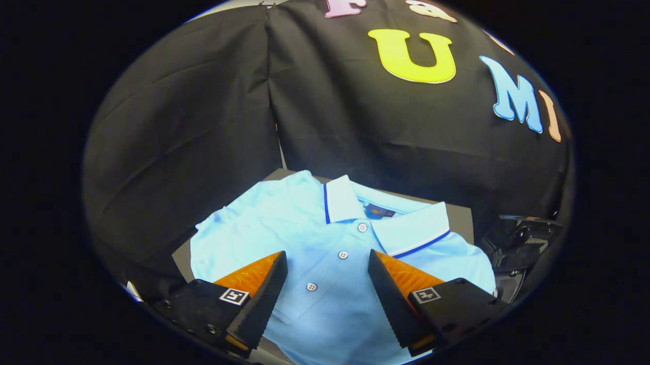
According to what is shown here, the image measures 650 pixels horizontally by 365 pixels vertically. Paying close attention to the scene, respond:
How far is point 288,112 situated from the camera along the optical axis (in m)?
0.63

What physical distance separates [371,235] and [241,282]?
0.13 metres

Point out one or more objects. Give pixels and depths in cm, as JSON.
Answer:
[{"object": "light blue polo shirt", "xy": [284, 228], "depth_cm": 18.5}]

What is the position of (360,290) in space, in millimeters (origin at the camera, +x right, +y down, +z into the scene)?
(29, 102, 110)

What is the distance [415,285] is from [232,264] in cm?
18.0

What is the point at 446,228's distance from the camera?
0.14 metres

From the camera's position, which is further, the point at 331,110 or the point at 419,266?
the point at 331,110

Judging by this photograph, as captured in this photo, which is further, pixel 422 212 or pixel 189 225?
pixel 189 225

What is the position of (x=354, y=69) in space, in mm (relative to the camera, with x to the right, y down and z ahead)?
(105, -481, 482)

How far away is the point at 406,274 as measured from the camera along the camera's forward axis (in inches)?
3.56

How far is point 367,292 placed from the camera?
0.352 ft

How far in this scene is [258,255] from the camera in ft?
0.52

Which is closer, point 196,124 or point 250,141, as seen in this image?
point 196,124

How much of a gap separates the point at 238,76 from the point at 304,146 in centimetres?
47.5

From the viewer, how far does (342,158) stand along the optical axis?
2.383ft

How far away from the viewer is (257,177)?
695 mm

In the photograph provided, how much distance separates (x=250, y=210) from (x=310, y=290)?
0.16 meters

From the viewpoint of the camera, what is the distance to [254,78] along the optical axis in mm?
522
